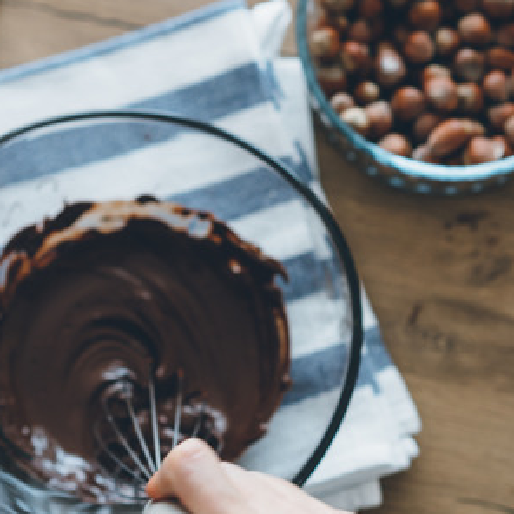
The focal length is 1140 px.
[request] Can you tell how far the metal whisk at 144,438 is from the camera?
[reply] 53.0 cm.
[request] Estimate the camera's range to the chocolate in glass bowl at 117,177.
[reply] 55.2 cm.
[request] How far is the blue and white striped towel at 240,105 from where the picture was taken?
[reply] 56.7 cm.
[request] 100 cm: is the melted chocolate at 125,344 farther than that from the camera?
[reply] Nope.
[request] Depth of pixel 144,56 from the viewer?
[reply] 57.5 cm.
